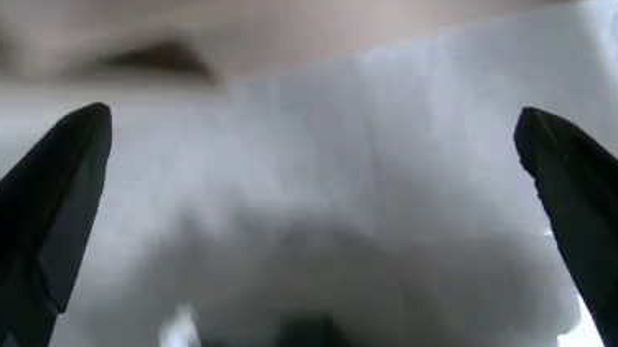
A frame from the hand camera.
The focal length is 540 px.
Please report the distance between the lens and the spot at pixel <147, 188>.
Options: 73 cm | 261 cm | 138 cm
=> 73 cm
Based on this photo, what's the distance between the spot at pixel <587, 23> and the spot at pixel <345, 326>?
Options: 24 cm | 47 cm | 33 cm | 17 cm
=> 47 cm
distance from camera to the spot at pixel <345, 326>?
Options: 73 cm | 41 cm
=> 73 cm
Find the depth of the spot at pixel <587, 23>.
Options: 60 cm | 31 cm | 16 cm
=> 60 cm
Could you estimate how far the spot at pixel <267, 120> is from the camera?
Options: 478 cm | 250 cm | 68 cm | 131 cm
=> 68 cm
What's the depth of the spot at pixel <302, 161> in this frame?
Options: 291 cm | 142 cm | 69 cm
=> 69 cm
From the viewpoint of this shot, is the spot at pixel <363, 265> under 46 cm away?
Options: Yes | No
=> No
